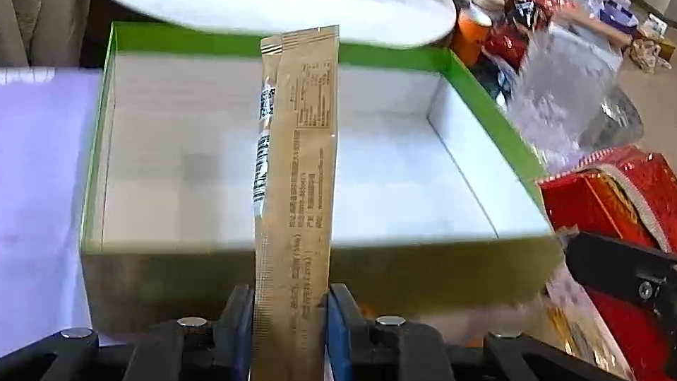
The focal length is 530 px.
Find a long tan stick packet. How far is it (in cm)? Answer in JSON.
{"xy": [296, 190], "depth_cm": 13.2}
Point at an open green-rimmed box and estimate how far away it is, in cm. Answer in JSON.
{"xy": [490, 119], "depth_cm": 37.1}
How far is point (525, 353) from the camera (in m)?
0.086
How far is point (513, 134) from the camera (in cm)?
34.4
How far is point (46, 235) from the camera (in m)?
0.287
